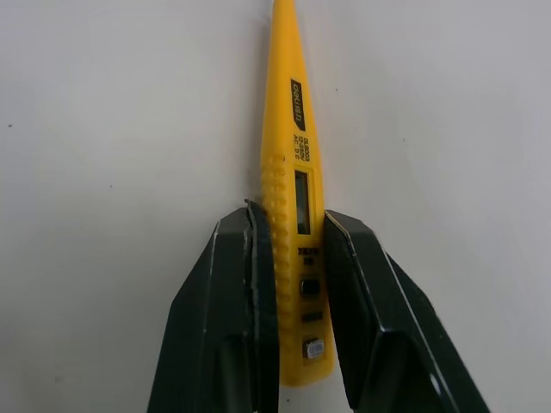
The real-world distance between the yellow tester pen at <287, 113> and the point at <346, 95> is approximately 0.020 meters.
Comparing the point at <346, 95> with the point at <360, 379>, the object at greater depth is the point at <346, 95>.
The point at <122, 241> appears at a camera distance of 0.093 meters.
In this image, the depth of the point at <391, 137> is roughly 0.100 meters.
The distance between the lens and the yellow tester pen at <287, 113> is 0.098 meters.
